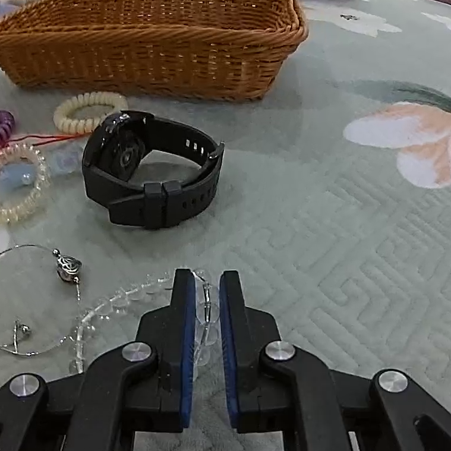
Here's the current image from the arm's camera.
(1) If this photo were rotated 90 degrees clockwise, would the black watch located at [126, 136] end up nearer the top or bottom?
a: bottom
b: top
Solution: b
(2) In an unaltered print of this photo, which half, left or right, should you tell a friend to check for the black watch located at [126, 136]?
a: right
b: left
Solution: b
